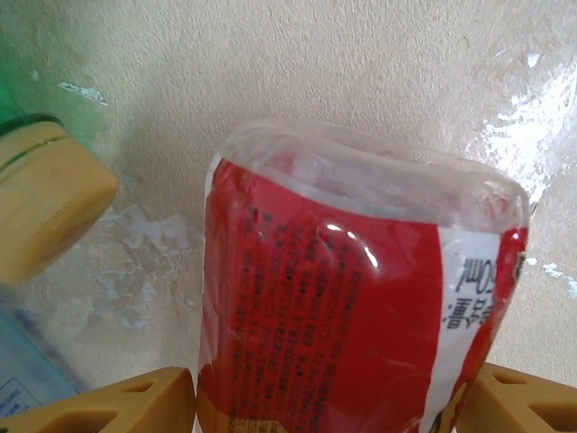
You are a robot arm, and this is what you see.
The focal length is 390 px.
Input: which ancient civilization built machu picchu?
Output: the inca
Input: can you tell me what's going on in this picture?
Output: a gripper with orange-tan fingers is around a red-labelled plastic bottle over a worn beige surface, with a capped green bottle and something bluish off to the left.
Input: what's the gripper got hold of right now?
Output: it seems to have a clear plastic bottle with a wrapper around it between its two fingers.
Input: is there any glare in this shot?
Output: yes, there's a bright patch of glare on the surface over on the right side.
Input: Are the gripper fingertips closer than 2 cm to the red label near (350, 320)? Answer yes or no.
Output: no
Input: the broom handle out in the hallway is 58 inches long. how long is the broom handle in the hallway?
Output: it's 58 inches long.
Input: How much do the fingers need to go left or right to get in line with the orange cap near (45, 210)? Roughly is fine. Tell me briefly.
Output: Best guess: 5 cm to the left.
